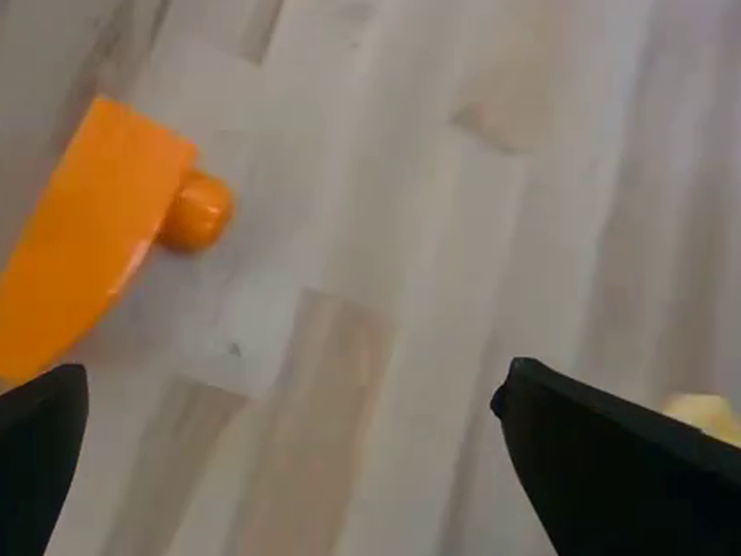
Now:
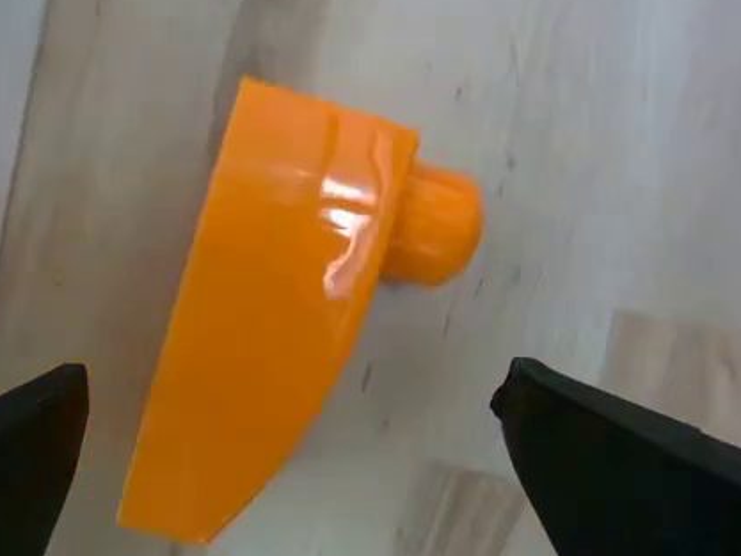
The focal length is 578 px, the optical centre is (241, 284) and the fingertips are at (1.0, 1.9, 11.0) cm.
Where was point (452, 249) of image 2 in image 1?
[208, 230]
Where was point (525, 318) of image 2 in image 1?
[244, 286]
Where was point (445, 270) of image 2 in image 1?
[200, 244]
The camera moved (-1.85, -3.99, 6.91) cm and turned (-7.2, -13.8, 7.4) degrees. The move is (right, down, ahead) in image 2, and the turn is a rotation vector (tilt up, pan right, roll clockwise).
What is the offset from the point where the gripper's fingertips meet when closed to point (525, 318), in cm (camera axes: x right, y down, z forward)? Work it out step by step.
Match in image 1: (244, 286)
Lens distortion: small
Without the rotation = (244, 286) rotated by (7.2, 13.8, -7.4) degrees = (382, 202)
Parallax in x = 382 - 525 = -143 px
Pixels from centre = 382 - 241 = 141 px
Depth = (focal length × move right - pixels from centre × move ahead) / parallax = (578 × (-1.85) - 141 × 6.91) / (-143) = (-1069.3 - 974.31) / (-143) = -2043.61 / (-143) = 14.3 cm
Right of the camera = (x - centre x) × depth / focal length = (525 - 241) × 14.3 / 578 = 7.0 cm
Down from the camera = (y - centre y) × depth / focal length = (318 - 284) × 14.3 / 578 = 0.8 cm
From the fingertips = (right, down, depth) - fingertips = (7.0, 0.8, 14.3) - (1.0, 1.9, 11.0) = (6.0, -1.1, 3.3) cm
Is that point where the fingertips would close? no
